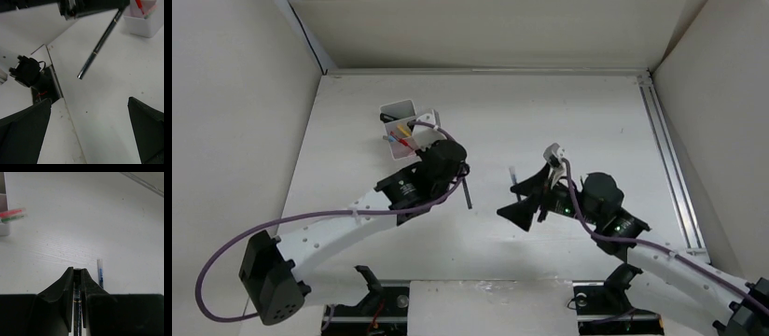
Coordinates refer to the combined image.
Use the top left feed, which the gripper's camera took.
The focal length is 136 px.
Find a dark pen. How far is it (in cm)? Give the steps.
Position in the image: (98, 46)
Edges: (78, 78), (124, 6)
Size in the image = √((124 − 78)² + (78 − 6)²) = 85 px
Actual size ≈ 12.9 cm
Distance = focal length × actual size ÷ size in the image = 136 × 12.9 ÷ 85 = 20.6 cm
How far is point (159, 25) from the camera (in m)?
0.402
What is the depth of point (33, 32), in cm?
66.2
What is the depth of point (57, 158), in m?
0.355
